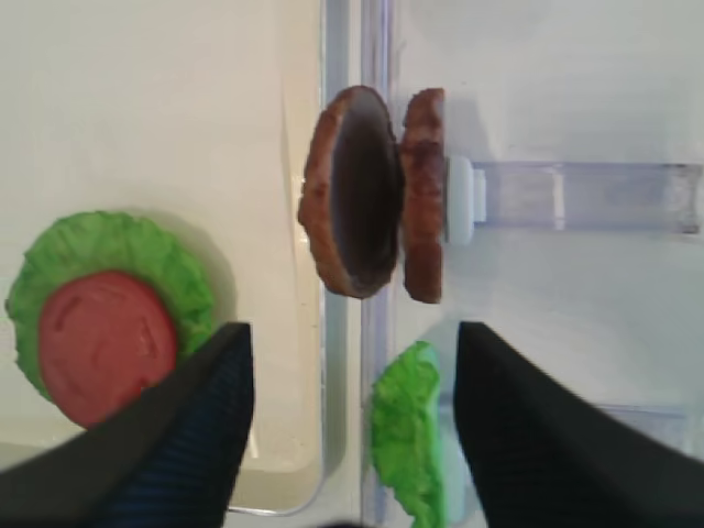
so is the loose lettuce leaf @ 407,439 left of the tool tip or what no
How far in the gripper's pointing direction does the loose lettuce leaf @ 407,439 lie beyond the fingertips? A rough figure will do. 12 centimetres
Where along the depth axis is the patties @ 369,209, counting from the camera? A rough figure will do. 23 centimetres
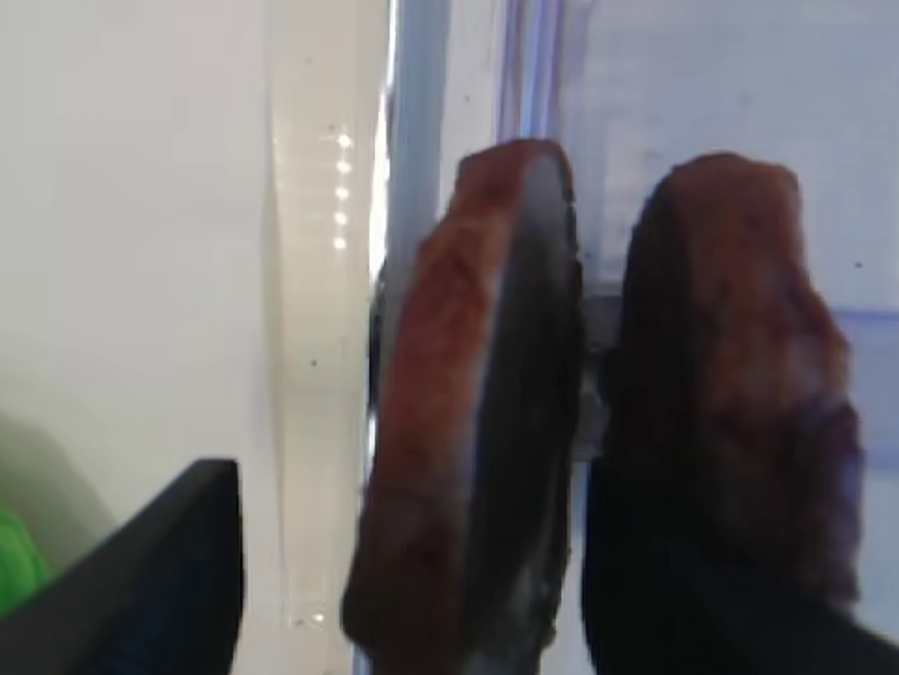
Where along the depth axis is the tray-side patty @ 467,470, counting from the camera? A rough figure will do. 10 centimetres
